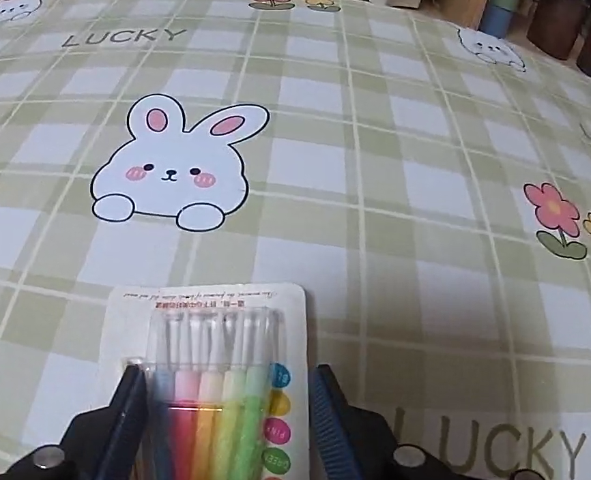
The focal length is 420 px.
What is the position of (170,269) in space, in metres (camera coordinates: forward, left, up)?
(0.151, 0.046, -0.011)

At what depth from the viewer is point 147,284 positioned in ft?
0.478

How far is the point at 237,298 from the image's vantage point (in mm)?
146

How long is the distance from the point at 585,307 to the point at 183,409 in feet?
0.614

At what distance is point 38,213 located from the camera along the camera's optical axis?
6.25 inches

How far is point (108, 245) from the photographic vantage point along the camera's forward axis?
15.4 cm

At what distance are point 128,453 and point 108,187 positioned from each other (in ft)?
0.407

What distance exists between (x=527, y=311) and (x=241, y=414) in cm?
12.9

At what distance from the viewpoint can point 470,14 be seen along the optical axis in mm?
385

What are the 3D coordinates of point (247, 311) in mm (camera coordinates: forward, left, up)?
(142, 16, -24)

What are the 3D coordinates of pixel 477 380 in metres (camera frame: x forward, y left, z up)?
(0.141, -0.070, -0.050)

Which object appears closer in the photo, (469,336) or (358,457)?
(358,457)

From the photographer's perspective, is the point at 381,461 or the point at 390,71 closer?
the point at 381,461

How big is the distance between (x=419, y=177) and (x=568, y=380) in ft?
0.388

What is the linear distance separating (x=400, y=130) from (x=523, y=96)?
15.1 centimetres

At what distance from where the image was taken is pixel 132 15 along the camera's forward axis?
28.8cm

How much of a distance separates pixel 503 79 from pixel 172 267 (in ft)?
0.985

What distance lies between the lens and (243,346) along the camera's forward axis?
0.133 meters

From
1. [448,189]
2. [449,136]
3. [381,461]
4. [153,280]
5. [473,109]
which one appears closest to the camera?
[381,461]

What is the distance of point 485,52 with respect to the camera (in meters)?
0.325

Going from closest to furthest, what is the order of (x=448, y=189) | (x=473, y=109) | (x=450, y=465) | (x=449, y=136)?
(x=450, y=465)
(x=448, y=189)
(x=449, y=136)
(x=473, y=109)

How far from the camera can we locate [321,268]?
161mm

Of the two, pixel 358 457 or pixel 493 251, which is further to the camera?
pixel 493 251
